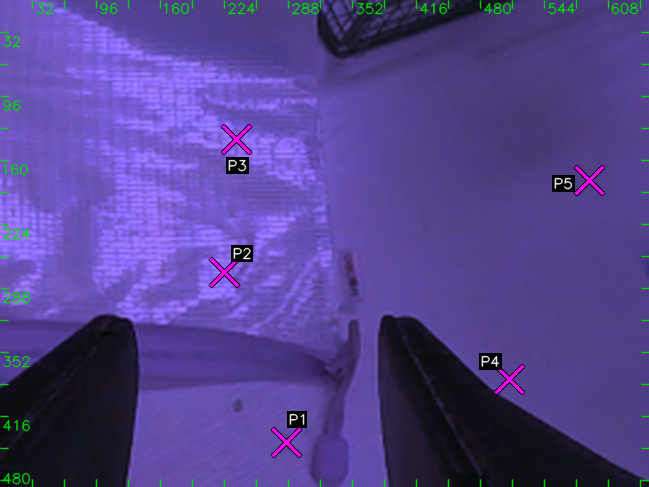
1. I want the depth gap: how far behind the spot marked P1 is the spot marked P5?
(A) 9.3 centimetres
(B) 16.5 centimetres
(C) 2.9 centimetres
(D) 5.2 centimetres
(A)
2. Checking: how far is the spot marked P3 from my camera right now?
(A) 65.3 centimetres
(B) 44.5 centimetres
(B)
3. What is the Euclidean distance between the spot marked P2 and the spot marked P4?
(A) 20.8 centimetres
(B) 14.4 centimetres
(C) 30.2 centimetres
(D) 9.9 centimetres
(B)
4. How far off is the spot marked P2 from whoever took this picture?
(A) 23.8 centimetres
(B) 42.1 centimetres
(B)
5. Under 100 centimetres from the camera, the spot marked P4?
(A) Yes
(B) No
(A)
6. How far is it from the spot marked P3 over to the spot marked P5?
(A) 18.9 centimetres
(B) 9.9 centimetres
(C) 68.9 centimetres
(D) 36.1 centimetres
(A)
